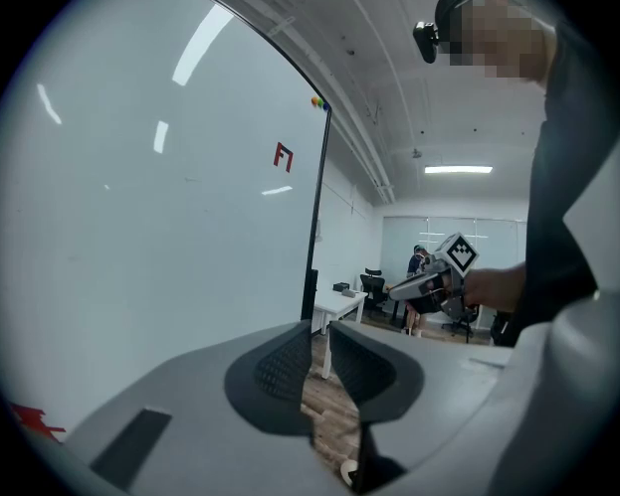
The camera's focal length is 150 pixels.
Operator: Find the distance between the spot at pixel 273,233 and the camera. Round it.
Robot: 30 centimeters
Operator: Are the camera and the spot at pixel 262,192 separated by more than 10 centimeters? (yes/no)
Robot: Yes
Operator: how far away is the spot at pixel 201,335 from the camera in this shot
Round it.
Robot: 19 centimeters
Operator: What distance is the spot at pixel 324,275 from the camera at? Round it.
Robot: 209 centimeters
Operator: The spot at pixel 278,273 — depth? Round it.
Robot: 32 centimeters
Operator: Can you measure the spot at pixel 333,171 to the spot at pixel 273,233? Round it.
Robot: 219 centimeters
